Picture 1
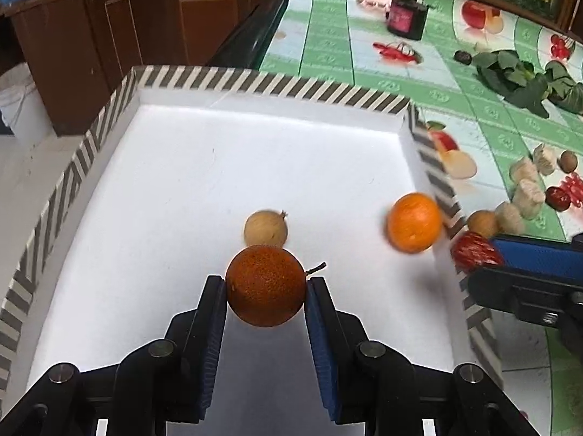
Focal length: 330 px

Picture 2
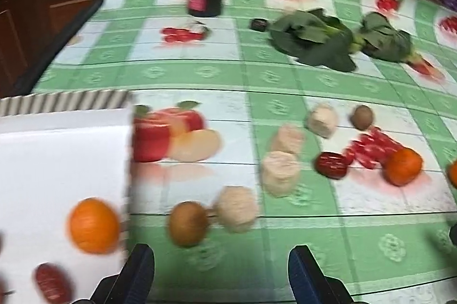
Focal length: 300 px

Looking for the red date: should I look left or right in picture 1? Right
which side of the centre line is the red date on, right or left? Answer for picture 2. Left
